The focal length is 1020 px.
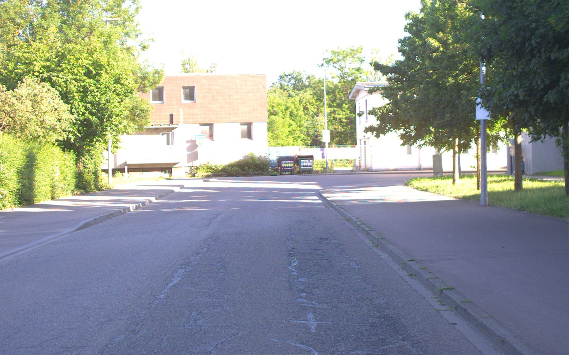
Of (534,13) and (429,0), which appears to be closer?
(534,13)

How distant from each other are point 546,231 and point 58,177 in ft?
73.6

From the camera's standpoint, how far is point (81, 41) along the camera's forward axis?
5286 centimetres

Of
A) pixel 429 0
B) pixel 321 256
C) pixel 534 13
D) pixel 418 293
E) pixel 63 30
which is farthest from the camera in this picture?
pixel 63 30

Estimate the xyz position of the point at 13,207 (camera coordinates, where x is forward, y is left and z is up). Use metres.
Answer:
(31.57, 8.37, -1.04)

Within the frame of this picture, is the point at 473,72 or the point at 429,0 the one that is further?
the point at 429,0

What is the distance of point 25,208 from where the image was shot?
31.2 meters

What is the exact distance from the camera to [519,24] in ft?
58.2

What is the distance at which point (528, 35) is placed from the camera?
17.6m

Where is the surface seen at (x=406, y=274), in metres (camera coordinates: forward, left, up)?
(13.81, -1.69, -1.36)

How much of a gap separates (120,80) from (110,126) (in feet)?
6.72

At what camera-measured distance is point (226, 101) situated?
75.8 m

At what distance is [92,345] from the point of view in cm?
866

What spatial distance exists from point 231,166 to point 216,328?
6602cm

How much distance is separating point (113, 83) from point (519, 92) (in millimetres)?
27112

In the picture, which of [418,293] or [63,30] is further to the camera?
[63,30]

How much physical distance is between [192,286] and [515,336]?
5.03m

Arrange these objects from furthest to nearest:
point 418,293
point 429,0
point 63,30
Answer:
1. point 63,30
2. point 429,0
3. point 418,293

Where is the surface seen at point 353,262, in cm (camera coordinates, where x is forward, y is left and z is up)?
(1528, -107, -133)

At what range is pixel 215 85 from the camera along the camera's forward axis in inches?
2980

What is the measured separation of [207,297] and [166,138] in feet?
212

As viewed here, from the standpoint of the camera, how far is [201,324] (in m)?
9.58

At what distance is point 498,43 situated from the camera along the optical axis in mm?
18679
